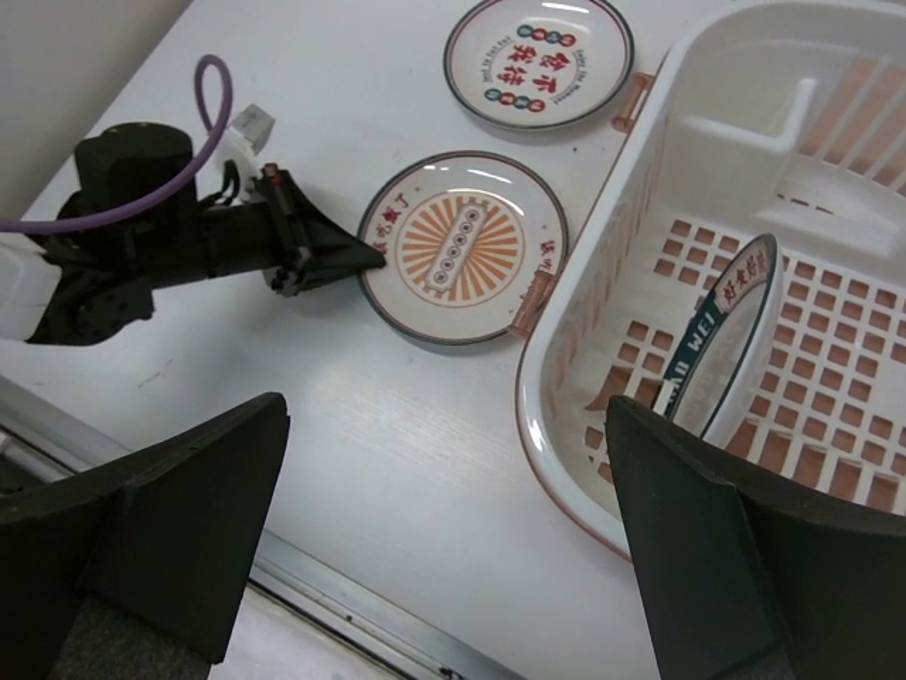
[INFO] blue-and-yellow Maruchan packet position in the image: not found
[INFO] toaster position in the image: not found
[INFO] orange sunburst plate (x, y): (x=460, y=248)
